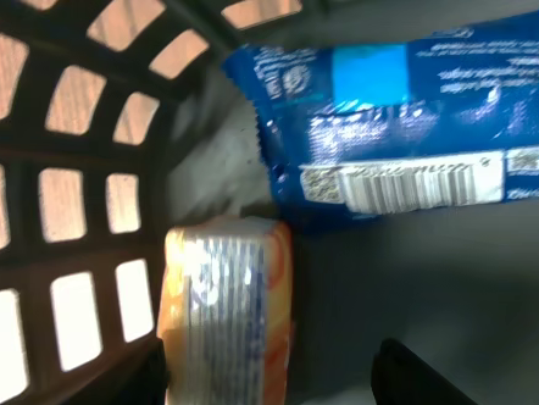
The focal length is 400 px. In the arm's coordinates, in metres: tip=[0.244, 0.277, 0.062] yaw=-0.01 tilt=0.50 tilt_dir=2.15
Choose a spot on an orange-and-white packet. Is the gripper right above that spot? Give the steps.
Orange-and-white packet: pixel (228, 329)
Where the gripper would land: (263, 360)
Offset right in the image ~ -0.008 m
Offset up in the image ~ 0.008 m
Image right, in the arm's axes = (cos(yaw), sin(yaw)) = (cos(-0.01), sin(-0.01)) = (1.000, -0.010)
Image up, in the arm's axes = (-sin(yaw), cos(yaw)) = (0.010, 1.000)
Move = offset right * image right + offset up * image up = -0.008 * (1.000, -0.010) + 0.008 * (0.010, 1.000) = (-0.008, 0.008) m
Target = tip + move = (0.244, 0.277) + (-0.008, 0.008) = (0.236, 0.285) m
Length of the move = sqrt((-0.008)**2 + 0.008**2) = 0.011 m
Lined up (within 0.02 m)? 0.011 < 0.02, so yes
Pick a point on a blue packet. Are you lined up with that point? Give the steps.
Blue packet: pixel (448, 109)
Where the gripper would land: (263, 360)
Offset right in the image ~ 0.039 m
Offset up in the image ~ 0.058 m
Image right, in the arm's axes = (cos(yaw), sin(yaw)) = (cos(-0.01), sin(-0.01)) = (1.000, -0.010)
Image up, in the arm's axes = (-sin(yaw), cos(yaw)) = (0.010, 1.000)
Move = offset right * image right + offset up * image up = 0.039 * (1.000, -0.010) + 0.058 * (0.010, 1.000) = (0.040, 0.058) m
Target = tip + move = (0.244, 0.277) + (0.040, 0.058) = (0.284, 0.335) m
Length of the move = sqrt(0.040**2 + 0.058**2) = 0.070 m
Lined up (within 0.02 m)? 0.070 >= 0.02, so no
